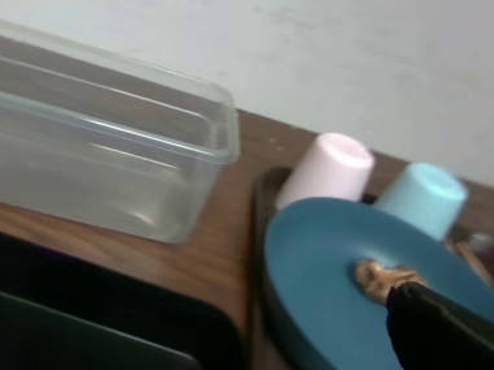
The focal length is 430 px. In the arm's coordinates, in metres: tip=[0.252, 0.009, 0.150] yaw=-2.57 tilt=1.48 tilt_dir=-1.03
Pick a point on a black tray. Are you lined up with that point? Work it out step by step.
Black tray: pixel (89, 330)
Going straight down, the gripper lands: below the picture
Gap right in the picture: about -0.014 m
Gap up in the picture: about 0.103 m
Picture right, in the arm's axes = (cos(yaw), sin(yaw)) = (cos(-2.57), sin(-2.57)) = (-0.841, -0.541)
Picture up, in the arm's axes = (-sin(yaw), cos(yaw)) = (0.541, -0.841)
Move = gap right * picture right + gap up * picture up = -0.014 * (-0.841, -0.541) + 0.103 * (0.541, -0.841) = (0.067, -0.079) m
Target = tip + move = (0.252, 0.009) + (0.067, -0.079) = (0.319, -0.070) m
Length of the move = sqrt(0.067^2 + (-0.079)^2) = 0.104 m
Lined up (within 0.02 m)? 0.104 >= 0.02, so no
